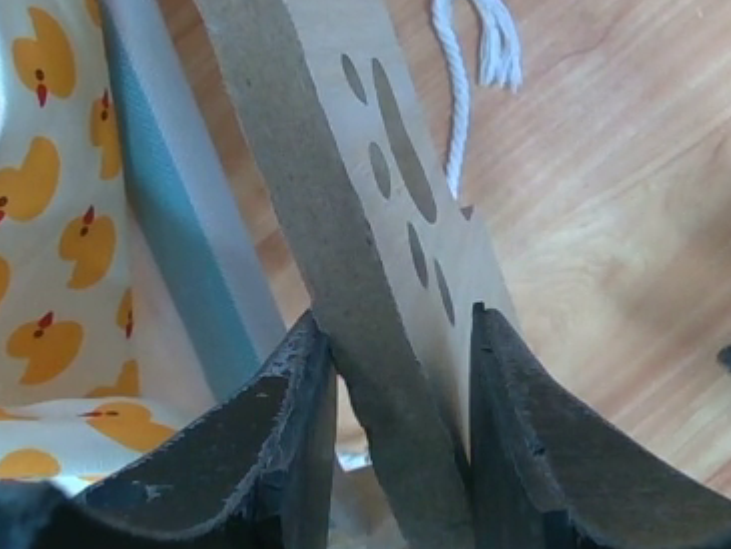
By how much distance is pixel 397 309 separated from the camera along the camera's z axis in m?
0.125

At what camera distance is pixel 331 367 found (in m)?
0.120

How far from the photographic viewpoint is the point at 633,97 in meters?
0.340

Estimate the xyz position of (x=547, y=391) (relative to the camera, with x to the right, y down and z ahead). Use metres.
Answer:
(0.022, 0.014, 0.102)

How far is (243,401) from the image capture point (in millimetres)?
100

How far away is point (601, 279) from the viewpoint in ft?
1.175

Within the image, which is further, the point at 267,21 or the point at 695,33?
the point at 695,33

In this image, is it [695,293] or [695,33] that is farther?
[695,293]

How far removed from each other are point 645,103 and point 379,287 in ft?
0.831

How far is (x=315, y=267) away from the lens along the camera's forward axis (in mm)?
126

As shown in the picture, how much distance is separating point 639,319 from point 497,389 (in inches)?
10.90

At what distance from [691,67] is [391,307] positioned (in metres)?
0.262

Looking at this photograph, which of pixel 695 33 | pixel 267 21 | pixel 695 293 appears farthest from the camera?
pixel 695 293

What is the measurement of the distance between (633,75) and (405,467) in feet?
0.829

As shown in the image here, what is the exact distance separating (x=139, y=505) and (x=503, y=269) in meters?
0.298

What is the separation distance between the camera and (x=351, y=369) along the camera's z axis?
0.130 m

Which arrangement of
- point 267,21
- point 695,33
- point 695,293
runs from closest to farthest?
point 267,21
point 695,33
point 695,293

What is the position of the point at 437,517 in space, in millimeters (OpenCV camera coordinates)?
(11, 38, 137)

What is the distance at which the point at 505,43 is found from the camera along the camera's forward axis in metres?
0.330

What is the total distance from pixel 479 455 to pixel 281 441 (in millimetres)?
37

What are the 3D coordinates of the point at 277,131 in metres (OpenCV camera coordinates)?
(-0.012, -0.020, 0.120)

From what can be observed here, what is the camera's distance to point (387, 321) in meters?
0.126
